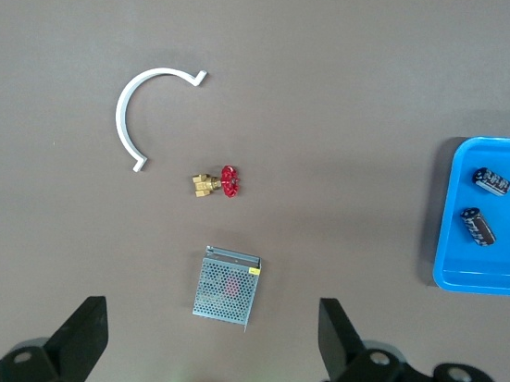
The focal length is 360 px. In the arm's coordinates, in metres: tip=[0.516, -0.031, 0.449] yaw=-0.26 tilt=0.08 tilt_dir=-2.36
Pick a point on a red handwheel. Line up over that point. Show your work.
Red handwheel: at (229, 178)
Spot straight below the gripper: (240, 177)
Error right in the picture ≈ -0.016 m
Error up in the picture ≈ 0.003 m
Picture right, in the arm's axes = (cos(yaw), sin(yaw)) = (cos(-0.26), sin(-0.26)) = (0.966, -0.257)
Picture up, in the arm's axes = (-sin(yaw), cos(yaw)) = (0.257, 0.966)
Move = error right × picture right + error up × picture up = -0.016 × (0.966, -0.257) + 0.003 × (0.257, 0.966) = (-0.015, 0.007) m
New position = tip + move = (0.516, -0.031) + (-0.015, 0.007) = (0.501, -0.024) m
Distance to move = √((-0.015)² + 0.007²) = 0.017 m
Lined up to begin with (within 0.02 m)? 0.017 < 0.02, so yes
